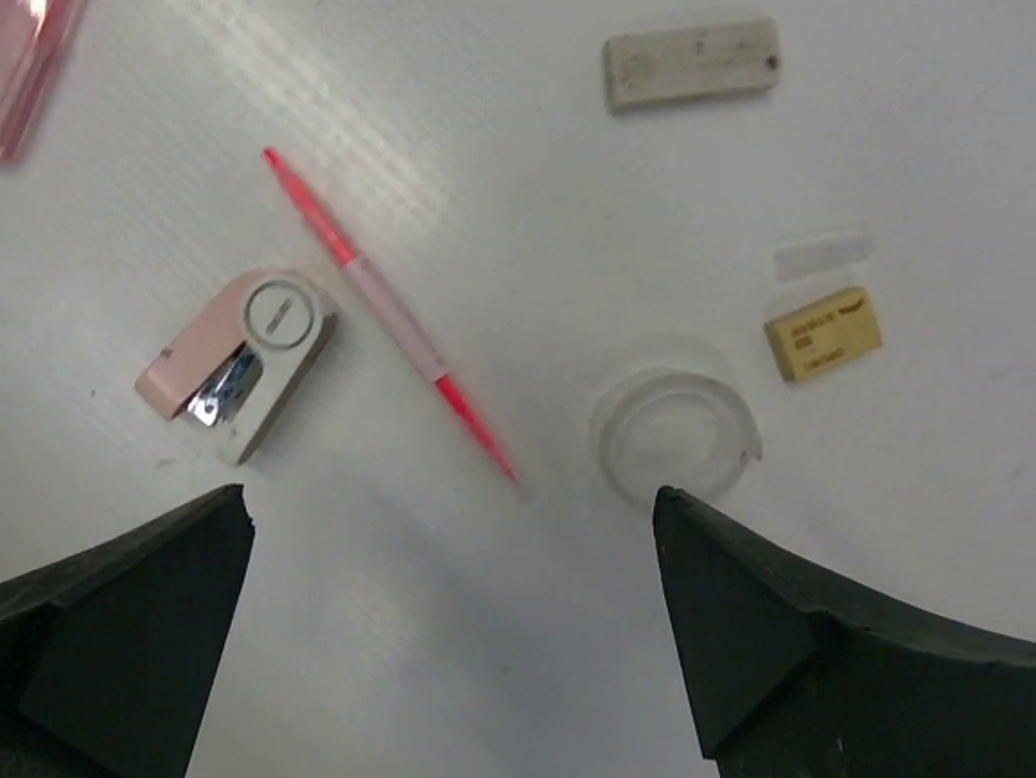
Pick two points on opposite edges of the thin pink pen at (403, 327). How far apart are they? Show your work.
True size ~ 14.0 cm
Endpoints: (267, 147), (518, 478)
Size in pixels = sqrt((518 - 267)**2 + (478 - 147)**2) = 415 px
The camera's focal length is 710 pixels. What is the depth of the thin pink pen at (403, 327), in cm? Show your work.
Distance from the camera = focal length * true size / size in pixels = 710 * 14.0 / 415 = 24.0 cm
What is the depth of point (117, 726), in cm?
9.5
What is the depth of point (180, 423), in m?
0.245
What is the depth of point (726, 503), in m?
0.259
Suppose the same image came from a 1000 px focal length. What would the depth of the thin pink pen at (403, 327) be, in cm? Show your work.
Distance from the camera = focal length * true size / size in pixels = 1000 * 14.0 / 415 = 33.7 cm
